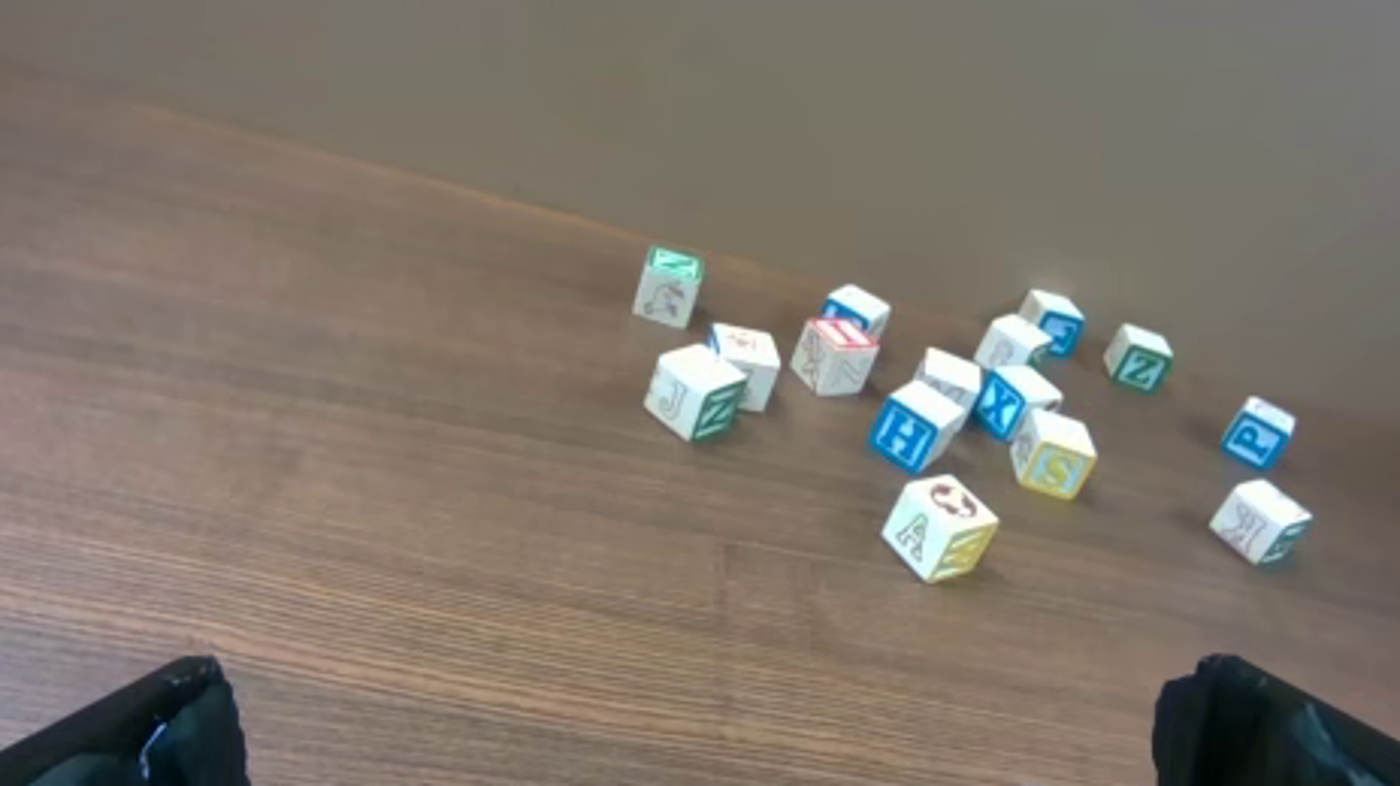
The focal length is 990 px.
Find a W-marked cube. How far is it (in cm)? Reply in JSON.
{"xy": [938, 530], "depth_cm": 39.3}
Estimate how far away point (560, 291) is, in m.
0.524
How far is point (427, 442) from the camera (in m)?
0.387
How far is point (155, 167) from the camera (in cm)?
51.0
